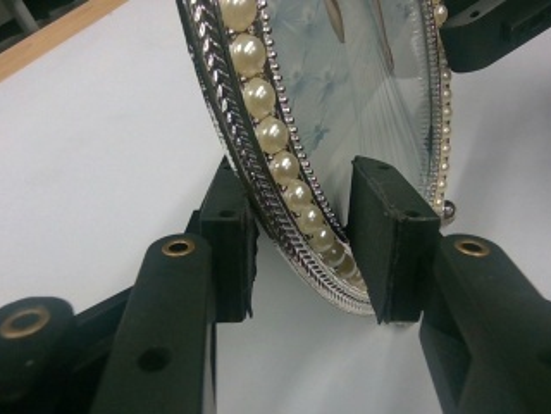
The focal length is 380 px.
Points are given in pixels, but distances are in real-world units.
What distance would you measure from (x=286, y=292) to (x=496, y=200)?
11.9 cm

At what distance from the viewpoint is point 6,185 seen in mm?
238

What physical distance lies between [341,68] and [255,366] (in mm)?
118

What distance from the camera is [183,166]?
23.3cm

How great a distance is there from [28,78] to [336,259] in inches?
13.59

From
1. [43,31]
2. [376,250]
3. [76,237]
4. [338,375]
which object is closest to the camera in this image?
[376,250]

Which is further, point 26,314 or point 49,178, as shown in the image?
point 49,178

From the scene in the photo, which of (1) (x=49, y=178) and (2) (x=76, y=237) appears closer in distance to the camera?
(2) (x=76, y=237)

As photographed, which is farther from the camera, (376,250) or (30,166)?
(30,166)

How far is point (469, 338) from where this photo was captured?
6.0 cm

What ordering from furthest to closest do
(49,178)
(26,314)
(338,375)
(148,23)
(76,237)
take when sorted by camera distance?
(148,23), (49,178), (76,237), (338,375), (26,314)

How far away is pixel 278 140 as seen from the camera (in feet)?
0.282

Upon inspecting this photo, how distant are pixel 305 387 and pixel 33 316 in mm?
113

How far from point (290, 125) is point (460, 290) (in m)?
0.050

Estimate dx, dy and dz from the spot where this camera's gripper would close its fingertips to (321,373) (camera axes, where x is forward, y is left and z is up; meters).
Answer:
(0.041, -0.013, -0.071)

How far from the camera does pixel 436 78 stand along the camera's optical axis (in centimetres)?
15.1

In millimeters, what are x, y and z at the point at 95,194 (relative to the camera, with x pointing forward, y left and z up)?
(225, 108, 8)

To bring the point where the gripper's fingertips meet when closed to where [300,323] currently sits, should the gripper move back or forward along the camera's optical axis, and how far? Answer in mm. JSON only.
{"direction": "forward", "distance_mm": 55}

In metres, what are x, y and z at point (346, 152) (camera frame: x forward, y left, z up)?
(0.115, -0.022, 0.017)

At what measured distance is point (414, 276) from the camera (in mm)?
80

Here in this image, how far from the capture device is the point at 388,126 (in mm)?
136

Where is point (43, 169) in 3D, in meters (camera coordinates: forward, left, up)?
(0.244, 0.151, 0.024)

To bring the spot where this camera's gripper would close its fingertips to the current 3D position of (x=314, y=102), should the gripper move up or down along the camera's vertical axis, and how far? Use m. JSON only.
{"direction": "up", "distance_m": 0.024}

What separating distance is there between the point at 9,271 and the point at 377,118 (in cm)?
19.8

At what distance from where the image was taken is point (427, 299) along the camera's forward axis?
0.259ft

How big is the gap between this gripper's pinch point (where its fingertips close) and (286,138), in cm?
2.4

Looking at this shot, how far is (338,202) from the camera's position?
110 mm
